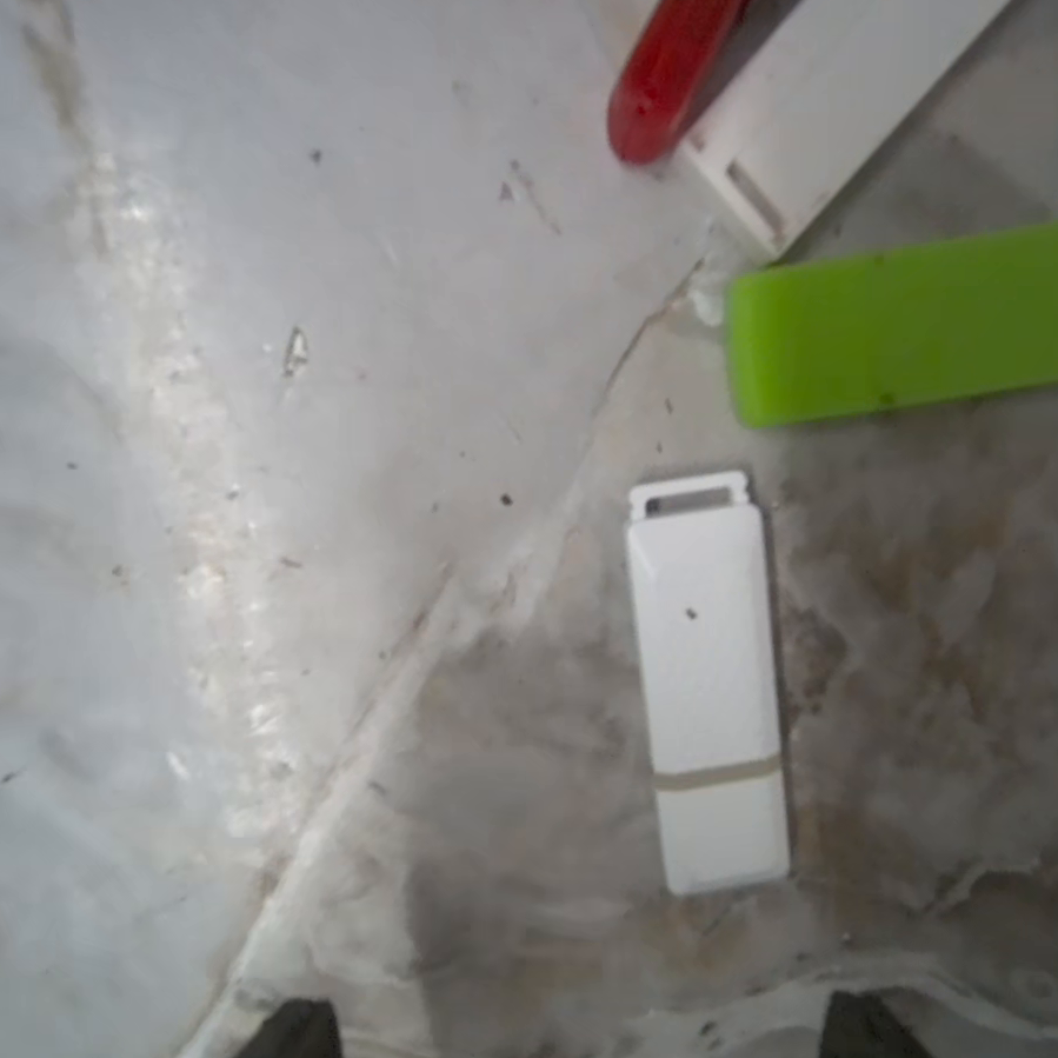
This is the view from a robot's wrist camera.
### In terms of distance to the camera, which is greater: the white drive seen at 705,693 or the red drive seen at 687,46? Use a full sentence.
Ranking the white drive seen at 705,693 and the red drive seen at 687,46 by depth, the farther comes out as the white drive.

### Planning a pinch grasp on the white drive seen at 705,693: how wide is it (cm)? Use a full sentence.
The white drive seen at 705,693 measures 1.9 centimeters across.

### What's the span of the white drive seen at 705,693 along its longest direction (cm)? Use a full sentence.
At its longest, the white drive seen at 705,693 measures roughly 6.0 centimeters.

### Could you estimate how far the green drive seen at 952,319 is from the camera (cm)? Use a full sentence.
The range from the camera to the green drive seen at 952,319 is 9.9 centimeters.

